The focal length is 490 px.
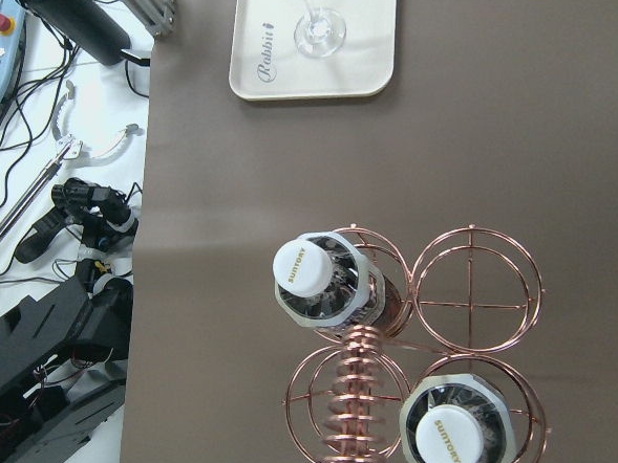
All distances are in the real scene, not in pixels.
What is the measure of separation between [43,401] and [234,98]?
469mm

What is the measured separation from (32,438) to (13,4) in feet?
2.528

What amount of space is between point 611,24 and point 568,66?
0.069 m

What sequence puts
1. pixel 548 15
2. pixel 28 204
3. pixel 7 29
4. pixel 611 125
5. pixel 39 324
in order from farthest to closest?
pixel 7 29 → pixel 28 204 → pixel 39 324 → pixel 548 15 → pixel 611 125

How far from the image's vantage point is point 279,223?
0.620 meters

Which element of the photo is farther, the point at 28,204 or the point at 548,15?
the point at 28,204

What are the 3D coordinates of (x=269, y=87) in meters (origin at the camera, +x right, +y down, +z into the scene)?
(-0.053, -0.194, 0.659)

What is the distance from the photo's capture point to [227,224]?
0.636m

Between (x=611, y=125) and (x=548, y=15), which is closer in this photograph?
(x=611, y=125)

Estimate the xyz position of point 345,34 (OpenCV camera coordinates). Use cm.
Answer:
(4.8, -26.0, 64.8)

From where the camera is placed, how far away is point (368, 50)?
636mm

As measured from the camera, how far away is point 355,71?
24.99 inches

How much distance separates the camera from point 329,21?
2.146ft

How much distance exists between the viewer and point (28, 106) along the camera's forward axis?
0.883 metres

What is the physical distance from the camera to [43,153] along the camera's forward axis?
85.6 centimetres

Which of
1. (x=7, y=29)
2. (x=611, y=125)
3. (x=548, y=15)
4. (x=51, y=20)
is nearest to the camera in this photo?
(x=611, y=125)

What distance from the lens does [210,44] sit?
2.273ft

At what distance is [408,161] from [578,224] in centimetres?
20.1

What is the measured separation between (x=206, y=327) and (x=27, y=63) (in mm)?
650

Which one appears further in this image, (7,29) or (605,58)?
(7,29)

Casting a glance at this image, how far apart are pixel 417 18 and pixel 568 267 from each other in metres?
0.359

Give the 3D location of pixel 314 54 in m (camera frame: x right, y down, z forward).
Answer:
(0.007, -0.234, 0.652)

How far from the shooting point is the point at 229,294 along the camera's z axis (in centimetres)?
61.6
